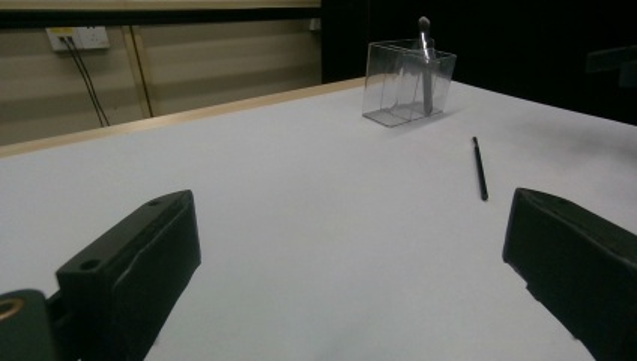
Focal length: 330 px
> When you look at this picture and think about how far things are from the camera, which would you say is nearer, pixel x=350, y=39 or pixel x=153, y=206?
Pixel x=153, y=206
> How far from the camera would you say pixel x=511, y=327 is, in meters?
Roughly 0.194 m
> Is pixel x=167, y=221 more in the foreground than pixel x=62, y=166?
Yes
> How far back is pixel x=181, y=57 relative to pixel x=141, y=24, as seen by the camera, in meters?
Roughly 0.478 m
> Pixel x=62, y=166 is how far from pixel x=511, y=327, in meters?
Roughly 0.407 m
